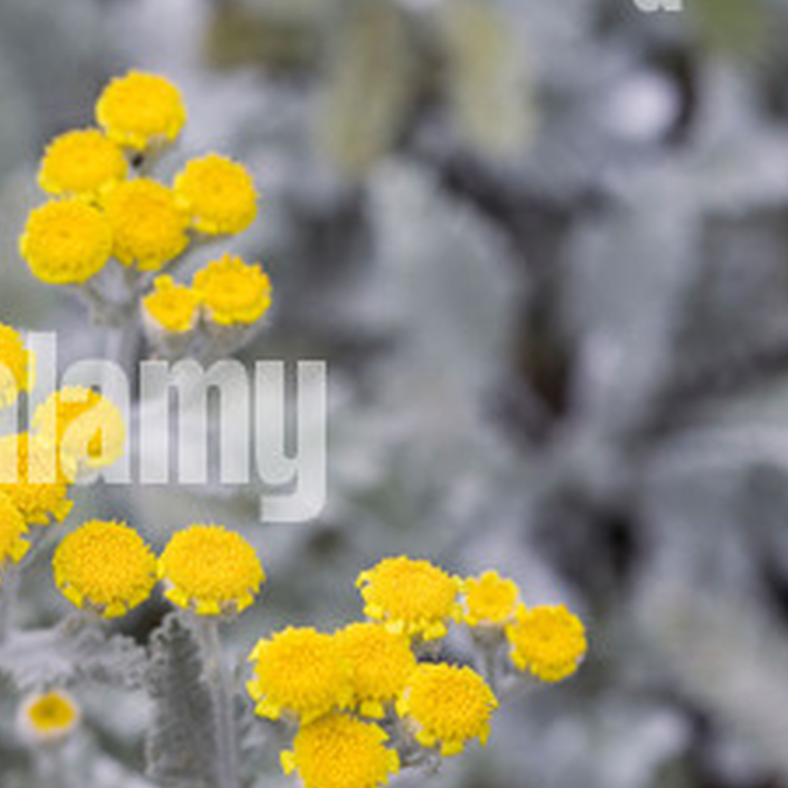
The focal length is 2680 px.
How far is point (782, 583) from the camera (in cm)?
41.7
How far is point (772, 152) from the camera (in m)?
0.409
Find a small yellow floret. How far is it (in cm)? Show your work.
Pixel: (341, 765)
Endpoints: (281, 758), (397, 772)
Size in pixels = √((397 - 281)² + (772 - 758)²) = 117 px
Actual size ≈ 1.1 cm
Distance from the camera = focal length × actual size / size in pixels = 2680 × 1.1 / 117 = 25.2 cm
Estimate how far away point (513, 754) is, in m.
0.373
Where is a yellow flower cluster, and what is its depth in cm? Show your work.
Pixel: (397, 681)
Endpoints: (281, 754), (565, 607)
Size in pixels = √((565 - 281)² + (754 - 607)²) = 320 px
Actual size ≈ 3.0 cm
Distance from the camera = focal length × actual size / size in pixels = 2680 × 3.0 / 320 = 25.1 cm
